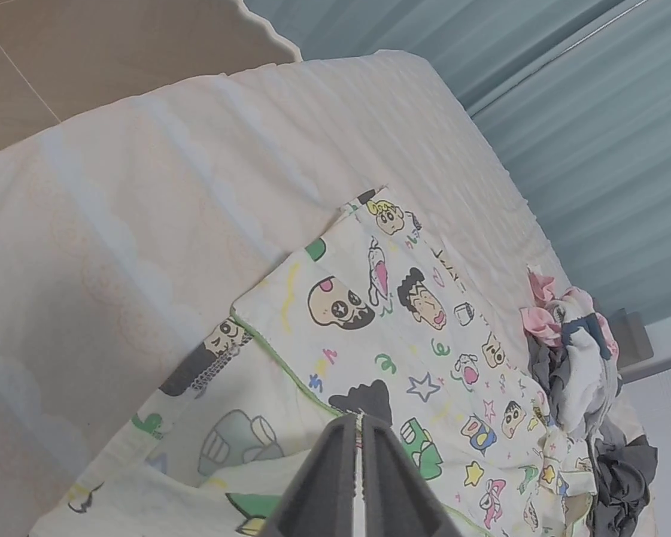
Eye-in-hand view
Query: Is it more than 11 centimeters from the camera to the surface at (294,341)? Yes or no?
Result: Yes.
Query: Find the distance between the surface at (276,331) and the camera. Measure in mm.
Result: 169
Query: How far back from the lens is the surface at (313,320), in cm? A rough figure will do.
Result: 19
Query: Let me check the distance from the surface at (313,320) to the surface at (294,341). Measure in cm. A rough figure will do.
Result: 2
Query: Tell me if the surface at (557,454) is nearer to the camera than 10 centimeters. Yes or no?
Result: No.
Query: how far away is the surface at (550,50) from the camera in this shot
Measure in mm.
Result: 816
